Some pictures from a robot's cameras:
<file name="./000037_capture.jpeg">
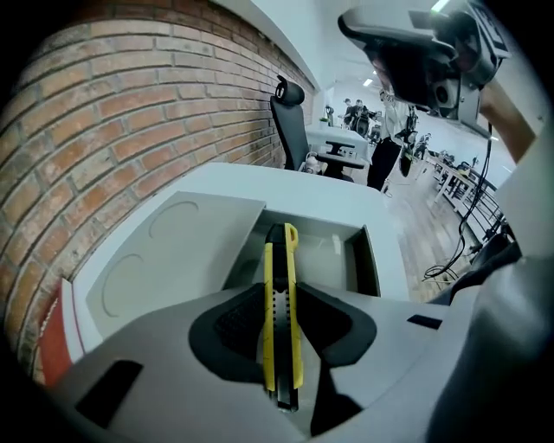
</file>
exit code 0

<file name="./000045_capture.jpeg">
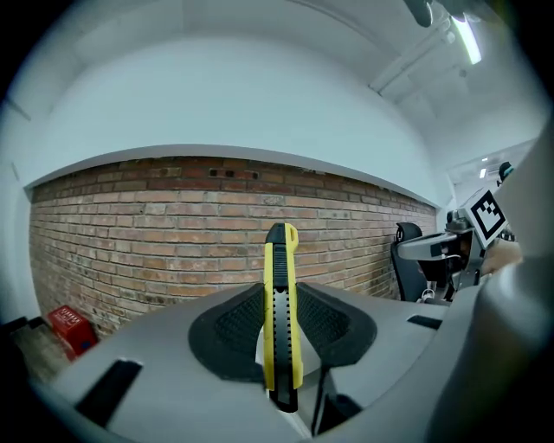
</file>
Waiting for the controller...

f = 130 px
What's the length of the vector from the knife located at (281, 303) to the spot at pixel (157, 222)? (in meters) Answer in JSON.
{"answer_m": 0.606}
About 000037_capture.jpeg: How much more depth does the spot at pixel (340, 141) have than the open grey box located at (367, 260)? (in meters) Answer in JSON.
{"answer_m": 0.962}
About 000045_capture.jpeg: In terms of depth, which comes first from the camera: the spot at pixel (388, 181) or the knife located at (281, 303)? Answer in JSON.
{"answer": "knife located at (281, 303)"}
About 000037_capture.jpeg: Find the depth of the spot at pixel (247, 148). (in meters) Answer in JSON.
{"answer_m": 0.648}
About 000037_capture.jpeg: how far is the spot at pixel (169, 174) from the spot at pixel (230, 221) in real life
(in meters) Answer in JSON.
{"answer_m": 0.357}
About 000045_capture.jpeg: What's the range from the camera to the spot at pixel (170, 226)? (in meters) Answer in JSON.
{"answer_m": 0.447}
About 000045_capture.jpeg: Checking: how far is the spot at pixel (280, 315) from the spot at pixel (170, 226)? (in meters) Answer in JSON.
{"answer_m": 0.568}
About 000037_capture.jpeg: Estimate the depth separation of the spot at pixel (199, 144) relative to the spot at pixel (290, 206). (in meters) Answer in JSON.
{"answer_m": 0.144}
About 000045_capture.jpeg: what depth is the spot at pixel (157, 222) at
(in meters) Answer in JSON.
{"answer_m": 0.430}
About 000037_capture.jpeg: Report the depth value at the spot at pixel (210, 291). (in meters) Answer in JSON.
{"answer_m": 0.091}
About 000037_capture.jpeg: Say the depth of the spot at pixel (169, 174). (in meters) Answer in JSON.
{"answer_m": 0.319}
